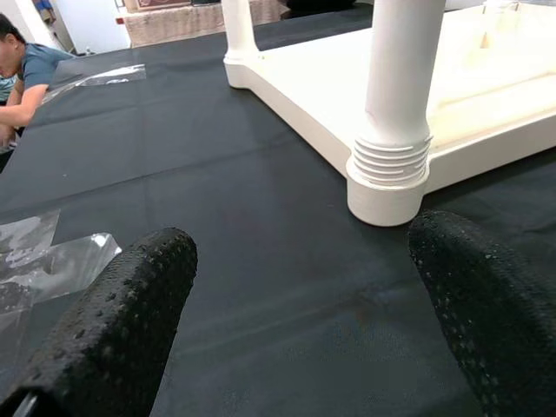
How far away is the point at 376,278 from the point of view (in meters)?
0.210

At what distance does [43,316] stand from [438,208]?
26.8 cm

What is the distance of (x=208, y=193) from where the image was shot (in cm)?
29.6

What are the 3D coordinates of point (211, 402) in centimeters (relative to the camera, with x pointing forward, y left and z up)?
(16.2, 3.3, -9.1)

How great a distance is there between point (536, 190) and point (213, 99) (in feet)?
1.209

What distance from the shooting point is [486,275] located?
0.071 meters

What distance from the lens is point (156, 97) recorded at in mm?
488

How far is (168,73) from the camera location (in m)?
0.578

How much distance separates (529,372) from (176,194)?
0.275 meters

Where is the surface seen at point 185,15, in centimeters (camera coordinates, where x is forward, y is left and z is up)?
(114.2, 31.7, 62.2)

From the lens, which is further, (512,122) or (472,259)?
(512,122)

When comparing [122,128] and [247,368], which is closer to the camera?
[247,368]

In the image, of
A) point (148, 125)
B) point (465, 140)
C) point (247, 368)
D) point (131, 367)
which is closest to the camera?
point (131, 367)

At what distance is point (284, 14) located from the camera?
1009 millimetres

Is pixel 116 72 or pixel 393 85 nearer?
pixel 393 85

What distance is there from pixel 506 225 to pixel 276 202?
0.525 ft

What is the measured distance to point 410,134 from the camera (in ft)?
0.692

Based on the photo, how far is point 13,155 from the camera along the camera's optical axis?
1.282 feet

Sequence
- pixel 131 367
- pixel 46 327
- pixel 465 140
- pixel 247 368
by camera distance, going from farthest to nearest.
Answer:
pixel 465 140 > pixel 46 327 > pixel 247 368 > pixel 131 367

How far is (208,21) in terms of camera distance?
117.1 cm

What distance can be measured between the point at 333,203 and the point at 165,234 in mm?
194

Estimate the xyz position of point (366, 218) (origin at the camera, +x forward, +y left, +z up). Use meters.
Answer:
(0.243, -0.058, -0.008)

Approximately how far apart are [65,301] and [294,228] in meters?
0.154
